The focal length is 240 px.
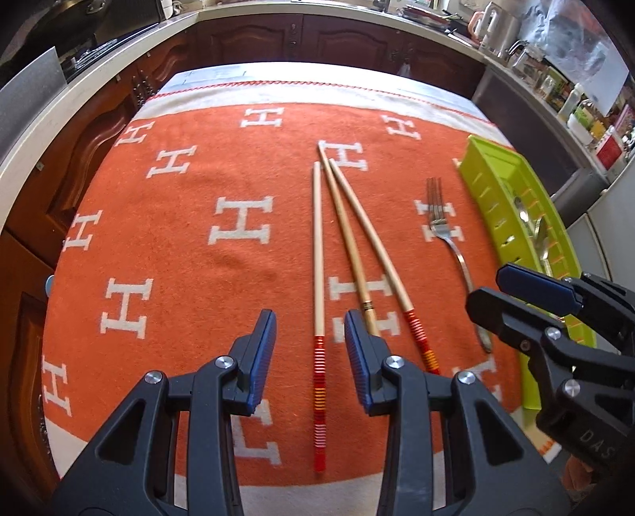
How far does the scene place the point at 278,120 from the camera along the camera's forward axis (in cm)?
25.3

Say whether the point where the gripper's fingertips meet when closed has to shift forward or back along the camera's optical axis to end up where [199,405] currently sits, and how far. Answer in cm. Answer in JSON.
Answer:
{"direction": "back", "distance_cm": 7.5}

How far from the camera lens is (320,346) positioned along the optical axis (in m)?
0.142

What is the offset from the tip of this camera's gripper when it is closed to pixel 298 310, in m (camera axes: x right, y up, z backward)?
(-0.008, -0.005, -0.025)

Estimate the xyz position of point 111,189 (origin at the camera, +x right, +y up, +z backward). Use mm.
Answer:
(-210, 63, -188)

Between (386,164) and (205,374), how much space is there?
0.781 feet

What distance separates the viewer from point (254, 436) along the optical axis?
112 mm

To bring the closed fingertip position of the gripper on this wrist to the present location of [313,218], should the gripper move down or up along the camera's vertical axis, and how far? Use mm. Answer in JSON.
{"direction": "up", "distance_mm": 59}

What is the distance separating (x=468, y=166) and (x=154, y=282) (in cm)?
33.0

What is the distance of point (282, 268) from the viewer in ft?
0.552

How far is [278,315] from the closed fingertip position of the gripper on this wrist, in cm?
3.1

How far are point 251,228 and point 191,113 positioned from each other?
20.9 centimetres

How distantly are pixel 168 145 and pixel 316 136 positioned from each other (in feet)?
0.551

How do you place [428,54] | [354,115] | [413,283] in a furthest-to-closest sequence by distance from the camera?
[428,54] > [354,115] > [413,283]

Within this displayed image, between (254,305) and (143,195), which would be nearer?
(254,305)

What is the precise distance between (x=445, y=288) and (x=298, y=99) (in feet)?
0.941

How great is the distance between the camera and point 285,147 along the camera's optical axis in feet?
0.752

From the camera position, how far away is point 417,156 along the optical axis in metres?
0.247

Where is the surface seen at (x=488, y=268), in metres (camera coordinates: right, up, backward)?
(0.167, -0.018, -0.185)

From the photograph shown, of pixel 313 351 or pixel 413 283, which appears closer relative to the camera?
pixel 313 351

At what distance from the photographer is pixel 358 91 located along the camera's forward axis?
1.033 feet

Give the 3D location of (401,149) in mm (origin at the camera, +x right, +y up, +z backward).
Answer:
(104, 114, -250)

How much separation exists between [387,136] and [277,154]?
5.36 inches

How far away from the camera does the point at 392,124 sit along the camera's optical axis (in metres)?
0.276

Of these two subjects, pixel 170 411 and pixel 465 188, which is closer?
pixel 170 411

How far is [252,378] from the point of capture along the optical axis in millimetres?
73

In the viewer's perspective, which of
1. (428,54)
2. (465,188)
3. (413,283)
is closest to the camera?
(413,283)
